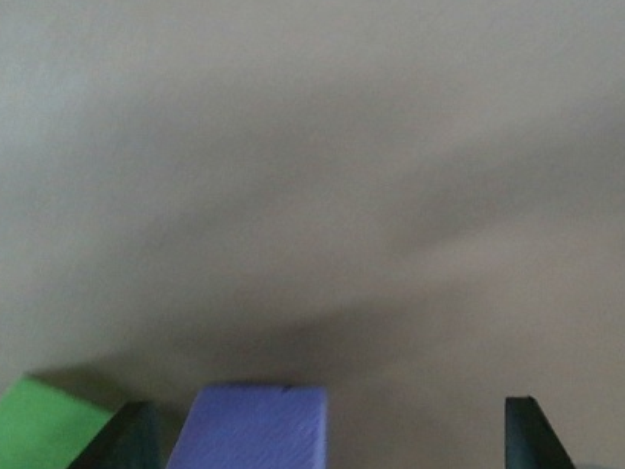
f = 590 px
I'd like the distance from the camera to the spot at pixel [579, 269].
Answer: Seen from the camera, the spot at pixel [579, 269] lies at a depth of 25.0 centimeters.
which is deeper the spot at pixel [521, 223] or the spot at pixel [350, 393]
Answer: Checking the spot at pixel [521, 223] against the spot at pixel [350, 393], the farther from the camera turns out to be the spot at pixel [350, 393].
Is the spot at pixel [110, 297] less than 45 centimeters out from the lens? (Y/N)
Answer: Y
Let me know whether the spot at pixel [277, 49] is farther from the camera than 40 centimeters. (Y/N)
Answer: N
Of the spot at pixel [393, 69] and the spot at pixel [123, 344], is the latter farther from the camera? (Y/N)
Answer: Y
